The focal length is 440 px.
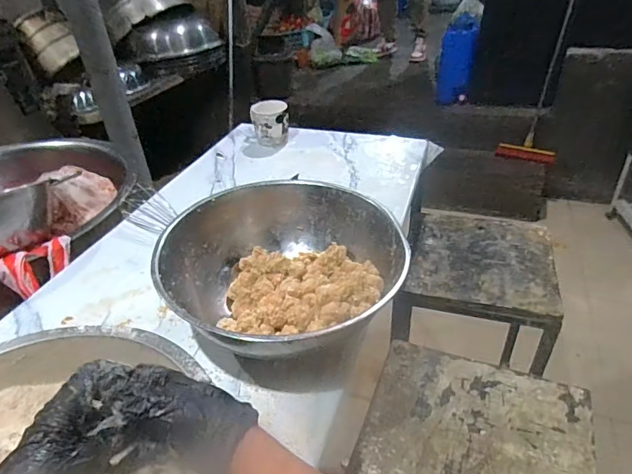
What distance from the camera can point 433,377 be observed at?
708mm

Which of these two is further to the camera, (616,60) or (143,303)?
(616,60)

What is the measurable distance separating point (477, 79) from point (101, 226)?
7.923 ft

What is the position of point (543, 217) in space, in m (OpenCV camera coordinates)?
(1.259, -0.105, 2.519)

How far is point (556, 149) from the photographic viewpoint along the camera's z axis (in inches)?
98.56

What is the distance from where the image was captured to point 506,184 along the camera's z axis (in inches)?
99.95

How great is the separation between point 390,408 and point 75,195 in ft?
2.664

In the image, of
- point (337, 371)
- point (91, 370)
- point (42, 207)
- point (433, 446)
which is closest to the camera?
point (91, 370)

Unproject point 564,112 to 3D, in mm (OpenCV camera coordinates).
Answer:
(1320, -660, 2437)

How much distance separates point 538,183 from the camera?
235.0cm

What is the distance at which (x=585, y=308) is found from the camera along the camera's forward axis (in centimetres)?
189.9

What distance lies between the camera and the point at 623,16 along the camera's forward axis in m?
2.120

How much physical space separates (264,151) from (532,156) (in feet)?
6.025

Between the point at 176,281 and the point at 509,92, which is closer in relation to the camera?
the point at 176,281

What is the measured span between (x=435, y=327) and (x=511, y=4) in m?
1.772

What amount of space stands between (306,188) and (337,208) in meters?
0.059

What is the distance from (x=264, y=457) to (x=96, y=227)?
2.169 ft

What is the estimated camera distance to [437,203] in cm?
286.5

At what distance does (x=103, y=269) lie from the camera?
74.0cm

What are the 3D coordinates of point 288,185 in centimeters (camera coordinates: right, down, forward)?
(-4.3, -8.0, 69.3)

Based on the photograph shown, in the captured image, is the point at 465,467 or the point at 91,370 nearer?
the point at 91,370

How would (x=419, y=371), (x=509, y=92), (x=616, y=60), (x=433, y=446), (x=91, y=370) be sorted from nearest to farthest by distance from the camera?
(x=91, y=370) → (x=433, y=446) → (x=419, y=371) → (x=616, y=60) → (x=509, y=92)

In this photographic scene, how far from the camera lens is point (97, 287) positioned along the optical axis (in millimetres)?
704
